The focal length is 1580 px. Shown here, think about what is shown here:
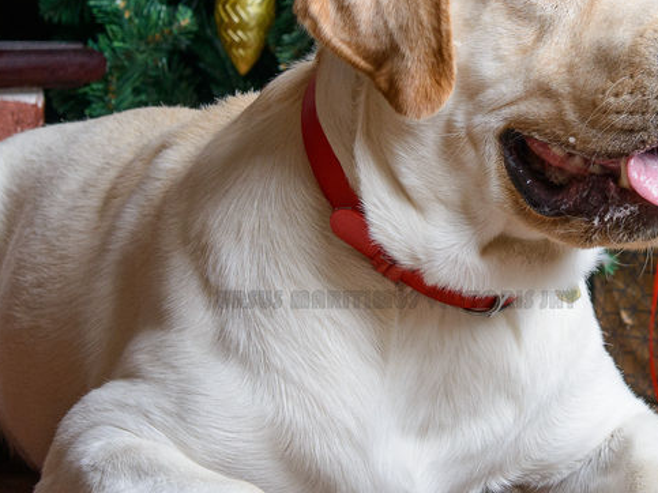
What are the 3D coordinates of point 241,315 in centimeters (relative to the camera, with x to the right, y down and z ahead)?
(-10, 8, 180)

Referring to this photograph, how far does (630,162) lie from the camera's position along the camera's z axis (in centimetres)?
170

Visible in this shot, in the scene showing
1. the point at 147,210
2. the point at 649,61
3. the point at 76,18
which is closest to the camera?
the point at 649,61

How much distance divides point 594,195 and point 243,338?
423 mm

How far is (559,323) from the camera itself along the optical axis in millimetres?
1898

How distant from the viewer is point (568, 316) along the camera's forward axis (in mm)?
1916

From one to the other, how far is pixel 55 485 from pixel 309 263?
37cm

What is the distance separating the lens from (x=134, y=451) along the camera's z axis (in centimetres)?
174

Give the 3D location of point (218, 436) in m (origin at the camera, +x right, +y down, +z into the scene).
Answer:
(-0.12, 0.21, 1.76)

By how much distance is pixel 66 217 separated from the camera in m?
2.29

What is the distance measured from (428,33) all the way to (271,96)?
34 cm

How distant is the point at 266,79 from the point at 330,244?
1790 millimetres

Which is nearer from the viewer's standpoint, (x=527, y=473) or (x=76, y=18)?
(x=527, y=473)

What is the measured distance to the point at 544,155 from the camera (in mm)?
1757

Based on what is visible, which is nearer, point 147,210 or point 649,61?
point 649,61

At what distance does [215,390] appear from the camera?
1779 mm

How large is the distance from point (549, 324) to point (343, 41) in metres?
0.44

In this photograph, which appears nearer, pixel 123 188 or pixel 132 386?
pixel 132 386

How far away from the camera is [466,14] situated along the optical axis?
1.78 m

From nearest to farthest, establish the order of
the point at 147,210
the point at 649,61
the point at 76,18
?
the point at 649,61, the point at 147,210, the point at 76,18

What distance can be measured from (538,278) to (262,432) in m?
0.36

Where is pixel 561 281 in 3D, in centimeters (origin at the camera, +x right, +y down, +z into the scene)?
(28, 4, 186)

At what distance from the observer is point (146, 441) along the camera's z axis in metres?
1.76
